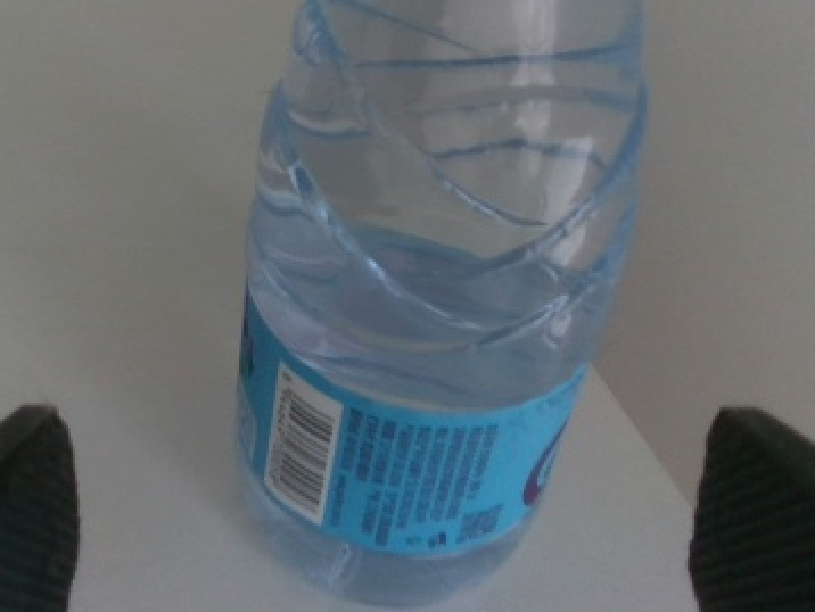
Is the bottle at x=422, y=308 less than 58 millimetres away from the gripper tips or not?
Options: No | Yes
Yes
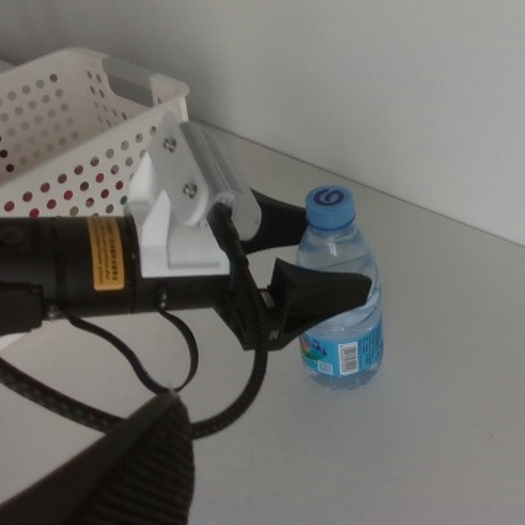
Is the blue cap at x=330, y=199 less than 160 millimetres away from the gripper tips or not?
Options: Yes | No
No
